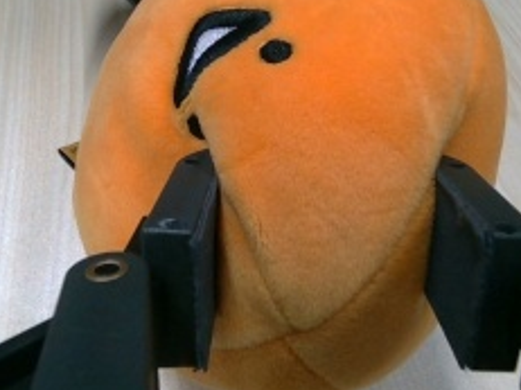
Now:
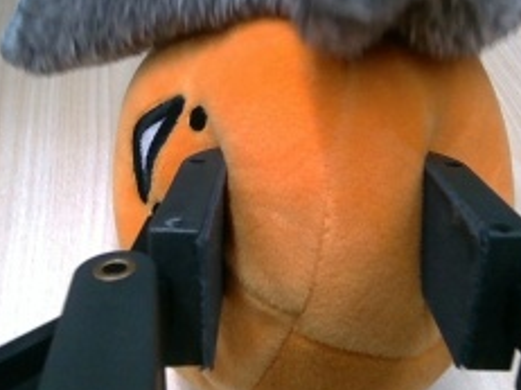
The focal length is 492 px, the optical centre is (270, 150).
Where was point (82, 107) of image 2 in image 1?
[54, 58]
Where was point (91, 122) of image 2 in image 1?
[64, 74]
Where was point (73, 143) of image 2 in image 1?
[45, 94]
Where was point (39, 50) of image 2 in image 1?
moved
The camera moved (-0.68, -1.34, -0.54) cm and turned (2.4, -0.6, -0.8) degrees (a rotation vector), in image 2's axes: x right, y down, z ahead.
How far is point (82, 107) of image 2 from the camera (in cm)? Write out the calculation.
Same point in image 1: (54, 58)
Lens distortion: small
Corrected for the turn = (54, 58) rotated by (-2.4, 0.6, 0.8) degrees = (63, 77)
Disparity in y = 77 - 107 = -30 px
Pixels from centre = 77 - 150 = -73 px
Depth = (focal length * move down - pixels from centre * move ahead) / disparity = (492 * (-1.34) - (-73) * (-0.54)) / (-30) = (-659.28 - 39.42) / (-30) = -698.7 / (-30) = 23.3 cm
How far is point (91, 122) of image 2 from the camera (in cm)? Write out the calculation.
Same point in image 1: (64, 74)
Lens distortion: small
Corrected for the turn = (64, 74) rotated by (-2.4, 0.6, 0.8) degrees = (72, 92)
Disparity in y = 92 - 122 = -30 px
Pixels from centre = 92 - 150 = -58 px
Depth = (focal length * move down - pixels from centre * move ahead) / disparity = (492 * (-1.34) - (-58) * (-0.54)) / (-30) = (-659.28 - 31.32) / (-30) = -690.6 / (-30) = 23.0 cm
